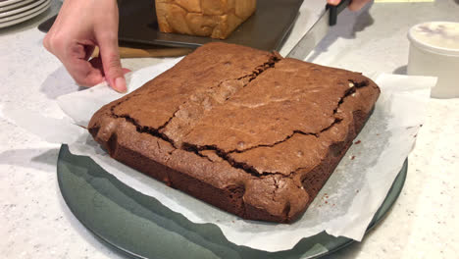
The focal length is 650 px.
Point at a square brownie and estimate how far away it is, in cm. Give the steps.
Pixel: (240, 128)
Endpoints: (91, 131), (362, 126)
Apparent size = sqrt((362 - 91)^2 + (131 - 126)^2) = 271 px
Actual size ≈ 24.5 cm
Depth = focal length * actual size / apparent size = 650 * 24.5 / 271 = 58.8 cm
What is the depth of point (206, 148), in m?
0.57
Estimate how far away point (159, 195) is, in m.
0.58
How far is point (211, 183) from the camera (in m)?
0.55
